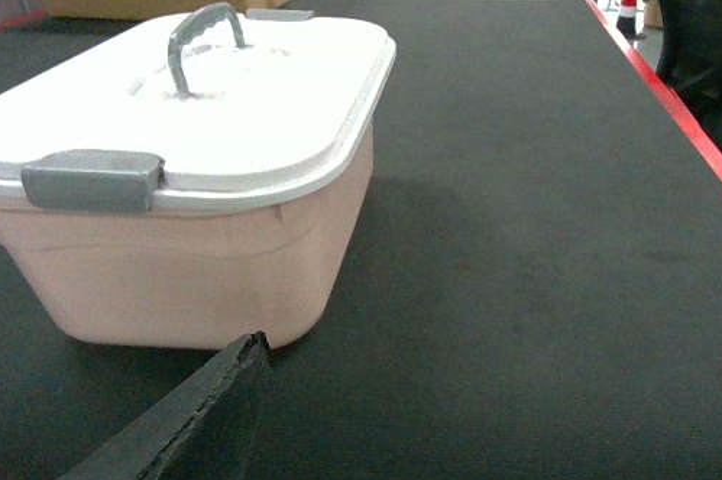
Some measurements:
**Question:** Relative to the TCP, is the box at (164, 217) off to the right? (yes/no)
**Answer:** no

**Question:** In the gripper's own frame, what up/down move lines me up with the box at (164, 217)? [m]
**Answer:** down 0.087 meters

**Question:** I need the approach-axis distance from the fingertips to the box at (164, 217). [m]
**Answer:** approx. 0.197 meters

